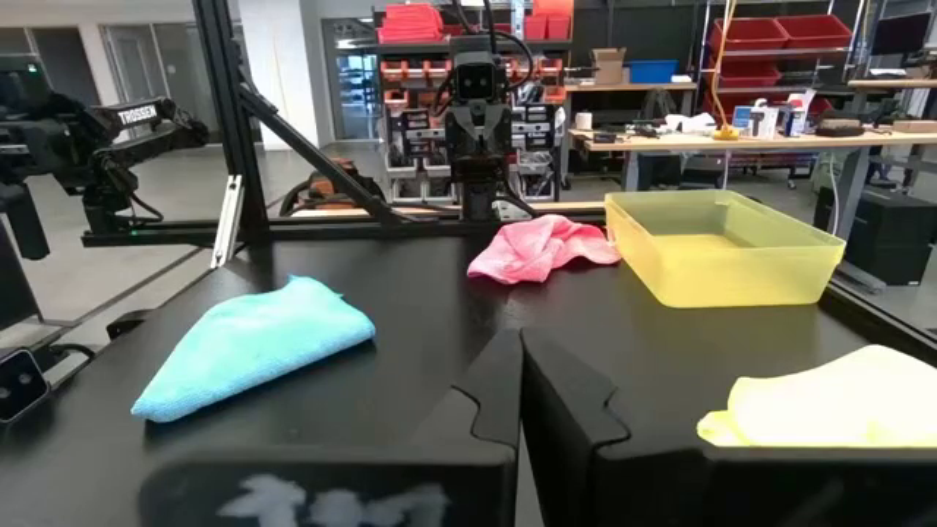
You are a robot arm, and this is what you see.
If the yellow towel located at (854, 403) were picked up and set down at the cloth located at (265, 334), it would have traveled across the image to the left.
The vertical direction in the image that takes the gripper away from the yellow towel located at (854, 403) is up.
